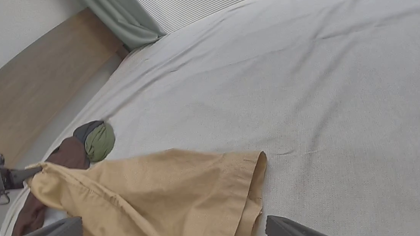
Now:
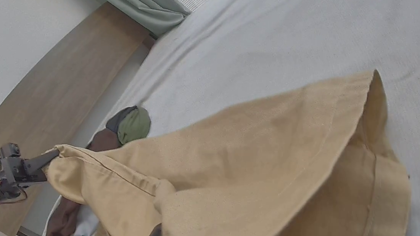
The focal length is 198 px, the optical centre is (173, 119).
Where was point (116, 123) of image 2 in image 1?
[84, 134]
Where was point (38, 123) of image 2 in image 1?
[6, 118]
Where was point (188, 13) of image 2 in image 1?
[162, 34]
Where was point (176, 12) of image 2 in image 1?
[152, 31]
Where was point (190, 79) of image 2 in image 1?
[152, 110]
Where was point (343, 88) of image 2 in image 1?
[241, 156]
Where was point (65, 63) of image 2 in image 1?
[40, 63]
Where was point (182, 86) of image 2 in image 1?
[145, 114]
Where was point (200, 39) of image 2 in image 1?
[167, 71]
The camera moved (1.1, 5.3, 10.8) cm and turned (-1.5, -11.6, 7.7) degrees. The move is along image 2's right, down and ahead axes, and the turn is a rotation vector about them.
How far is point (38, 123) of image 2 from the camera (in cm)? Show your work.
Same point in image 1: (6, 118)
Lens distortion: too large to triangulate
Estimated depth ≈ 85.5 cm
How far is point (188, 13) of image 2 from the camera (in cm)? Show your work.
Same point in image 1: (162, 34)
Lens distortion: too large to triangulate
Estimated depth ≈ 118.4 cm
